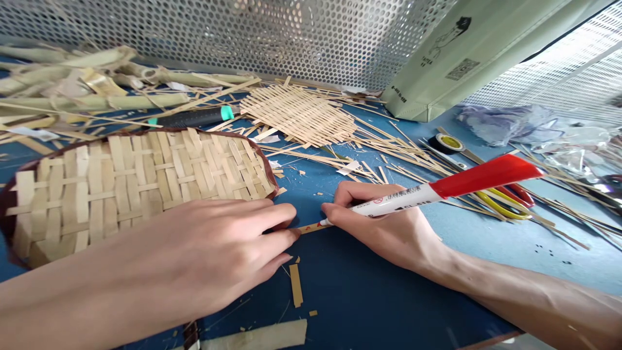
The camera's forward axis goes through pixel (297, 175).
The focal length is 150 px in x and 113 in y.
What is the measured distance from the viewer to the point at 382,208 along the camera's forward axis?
12.5 centimetres

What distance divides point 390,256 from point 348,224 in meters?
0.048

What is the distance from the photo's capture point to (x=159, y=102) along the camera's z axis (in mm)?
236

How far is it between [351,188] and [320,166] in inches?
3.95

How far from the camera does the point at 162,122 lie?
0.697ft

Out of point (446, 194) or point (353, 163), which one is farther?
point (353, 163)

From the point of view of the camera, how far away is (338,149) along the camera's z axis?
274mm

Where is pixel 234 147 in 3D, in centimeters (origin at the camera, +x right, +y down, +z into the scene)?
(-8.6, -5.0, 20.9)

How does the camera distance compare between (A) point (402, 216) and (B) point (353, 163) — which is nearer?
(A) point (402, 216)

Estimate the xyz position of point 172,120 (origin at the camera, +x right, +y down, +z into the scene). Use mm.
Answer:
(-176, -103, 218)

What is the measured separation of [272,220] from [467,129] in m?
0.602

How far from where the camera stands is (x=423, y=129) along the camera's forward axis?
1.240 feet

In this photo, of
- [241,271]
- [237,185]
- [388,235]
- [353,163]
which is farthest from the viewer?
[353,163]

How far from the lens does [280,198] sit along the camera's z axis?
19.7cm

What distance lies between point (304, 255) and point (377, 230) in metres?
0.084

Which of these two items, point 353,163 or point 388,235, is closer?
point 388,235

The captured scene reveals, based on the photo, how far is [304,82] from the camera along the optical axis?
1.241ft

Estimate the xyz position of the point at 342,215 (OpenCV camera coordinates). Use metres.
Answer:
(0.040, 0.047, 0.136)

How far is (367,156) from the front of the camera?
277 millimetres

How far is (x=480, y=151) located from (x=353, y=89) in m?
0.376

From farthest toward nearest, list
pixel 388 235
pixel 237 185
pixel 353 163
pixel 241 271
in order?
pixel 353 163
pixel 237 185
pixel 388 235
pixel 241 271

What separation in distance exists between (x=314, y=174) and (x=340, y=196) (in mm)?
82

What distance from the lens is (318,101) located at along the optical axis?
335 mm
